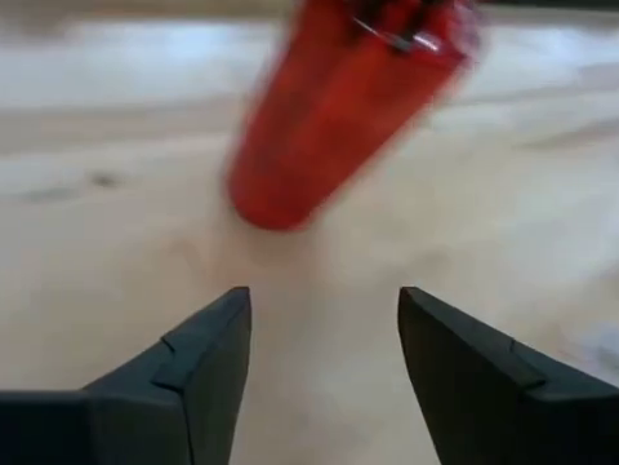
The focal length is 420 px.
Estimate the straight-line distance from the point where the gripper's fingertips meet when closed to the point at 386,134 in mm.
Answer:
62

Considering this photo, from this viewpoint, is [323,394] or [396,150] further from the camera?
[396,150]

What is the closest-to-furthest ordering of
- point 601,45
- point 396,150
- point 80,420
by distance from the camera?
point 80,420 < point 396,150 < point 601,45

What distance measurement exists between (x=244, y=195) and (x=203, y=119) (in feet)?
0.168

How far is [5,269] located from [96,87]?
0.092 m

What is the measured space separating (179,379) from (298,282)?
13.6 centimetres

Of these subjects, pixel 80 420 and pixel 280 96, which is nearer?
pixel 80 420

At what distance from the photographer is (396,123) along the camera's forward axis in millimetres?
133

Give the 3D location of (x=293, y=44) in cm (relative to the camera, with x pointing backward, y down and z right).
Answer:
(-12.7, -5.7, -0.5)

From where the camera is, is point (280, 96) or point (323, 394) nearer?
point (280, 96)

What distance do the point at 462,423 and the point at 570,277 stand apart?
240 mm

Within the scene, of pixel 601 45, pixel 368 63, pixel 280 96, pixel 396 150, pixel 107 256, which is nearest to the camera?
pixel 368 63

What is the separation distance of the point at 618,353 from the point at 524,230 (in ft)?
0.305

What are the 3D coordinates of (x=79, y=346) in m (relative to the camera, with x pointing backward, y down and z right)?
(-0.149, 0.042, -0.085)

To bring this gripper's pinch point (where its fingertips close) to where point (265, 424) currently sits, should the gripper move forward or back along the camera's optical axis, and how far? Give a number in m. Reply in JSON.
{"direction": "forward", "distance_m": 0.056}

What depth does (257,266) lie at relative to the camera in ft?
0.620

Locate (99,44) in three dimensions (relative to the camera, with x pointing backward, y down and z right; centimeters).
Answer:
(-19.9, -9.2, -10.2)

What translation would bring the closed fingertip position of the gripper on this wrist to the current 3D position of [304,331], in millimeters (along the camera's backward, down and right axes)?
(-77, 24, -7)

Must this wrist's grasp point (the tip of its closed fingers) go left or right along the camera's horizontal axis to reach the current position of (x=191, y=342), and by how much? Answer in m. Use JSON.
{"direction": "left", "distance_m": 0.026}

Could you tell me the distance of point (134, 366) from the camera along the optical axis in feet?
0.206

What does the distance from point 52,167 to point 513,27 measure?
0.370 metres

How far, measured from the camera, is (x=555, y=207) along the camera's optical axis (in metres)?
0.292

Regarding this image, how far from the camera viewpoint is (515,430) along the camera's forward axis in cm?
6.1

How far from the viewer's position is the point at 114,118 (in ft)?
0.617

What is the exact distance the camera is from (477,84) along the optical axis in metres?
0.310

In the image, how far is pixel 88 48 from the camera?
7.70 inches

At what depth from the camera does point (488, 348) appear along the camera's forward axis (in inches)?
2.83
